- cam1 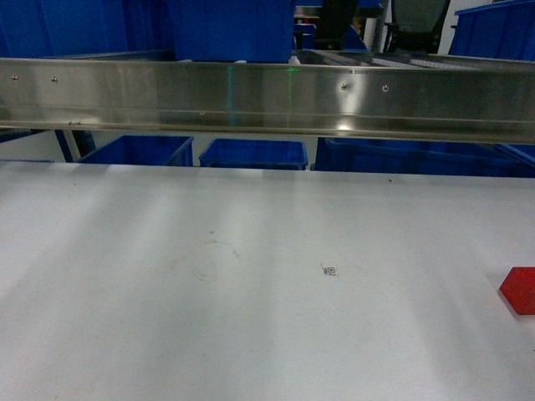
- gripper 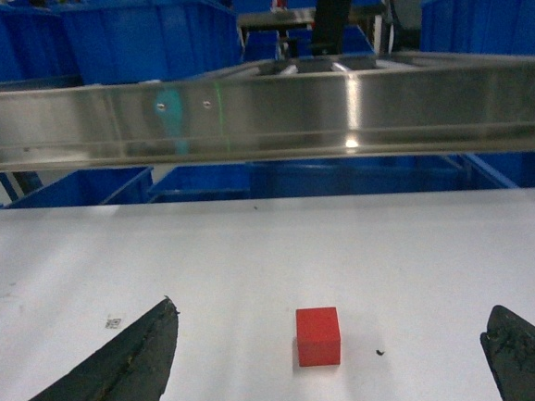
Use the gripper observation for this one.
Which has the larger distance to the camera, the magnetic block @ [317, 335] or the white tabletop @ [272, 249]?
the white tabletop
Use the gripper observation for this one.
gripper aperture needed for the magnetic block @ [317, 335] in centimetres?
approx. 3.6 cm
